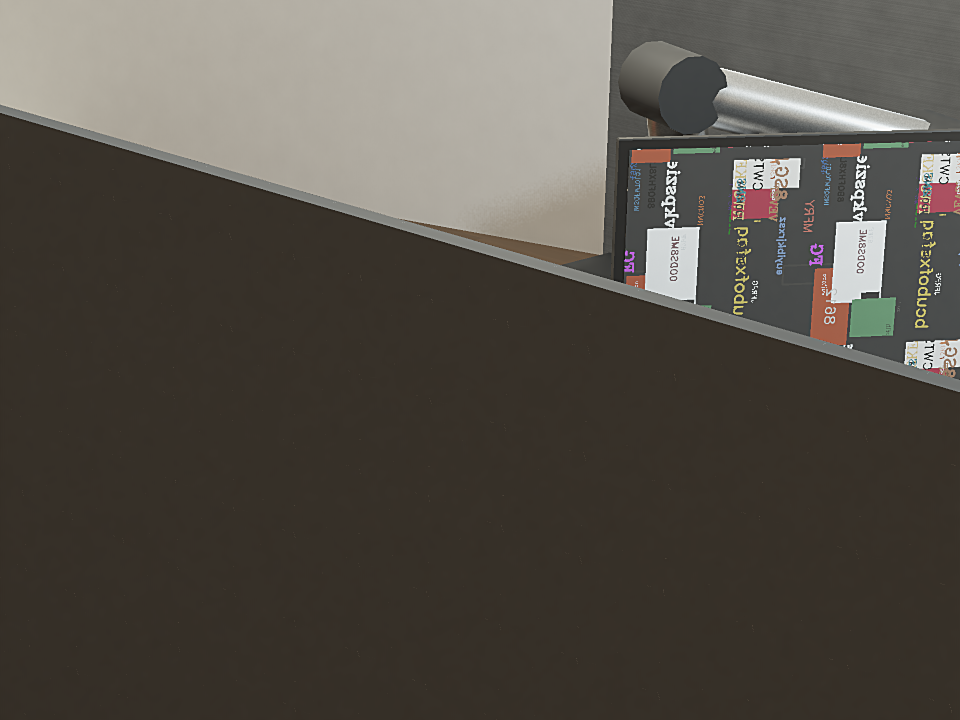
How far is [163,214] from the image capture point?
1.951 metres

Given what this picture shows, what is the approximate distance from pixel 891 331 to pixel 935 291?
5.0 centimetres

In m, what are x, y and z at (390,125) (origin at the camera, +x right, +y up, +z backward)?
(-0.251, 0.658, -6.497)

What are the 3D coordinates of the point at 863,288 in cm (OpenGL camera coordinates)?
(32.5, 6.1, -196.3)

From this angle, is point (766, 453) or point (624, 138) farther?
point (624, 138)

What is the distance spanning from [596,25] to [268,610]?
4281 mm

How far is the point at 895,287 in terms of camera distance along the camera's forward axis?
1.969m

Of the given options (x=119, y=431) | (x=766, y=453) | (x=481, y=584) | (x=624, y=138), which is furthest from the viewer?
(x=119, y=431)

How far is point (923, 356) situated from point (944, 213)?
0.417 ft

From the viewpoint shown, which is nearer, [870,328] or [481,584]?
[481,584]

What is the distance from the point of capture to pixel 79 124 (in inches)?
279.66

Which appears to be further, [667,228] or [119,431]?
[119,431]

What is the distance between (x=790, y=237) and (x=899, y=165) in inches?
4.30

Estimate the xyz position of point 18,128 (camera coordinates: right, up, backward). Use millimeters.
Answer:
(-415, 208, -2081)

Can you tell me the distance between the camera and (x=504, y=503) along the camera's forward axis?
1.720 meters

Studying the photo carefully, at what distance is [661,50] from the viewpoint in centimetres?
224.7

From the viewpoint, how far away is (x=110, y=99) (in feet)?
23.006

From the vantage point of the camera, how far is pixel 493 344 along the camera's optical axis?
1.693m

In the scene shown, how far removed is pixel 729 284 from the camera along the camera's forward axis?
193.5 centimetres

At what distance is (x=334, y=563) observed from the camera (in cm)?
188.2

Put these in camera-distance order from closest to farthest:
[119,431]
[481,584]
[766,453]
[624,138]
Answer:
[766,453] < [481,584] < [624,138] < [119,431]

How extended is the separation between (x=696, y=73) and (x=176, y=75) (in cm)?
480.1

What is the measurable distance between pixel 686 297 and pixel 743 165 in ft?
0.392
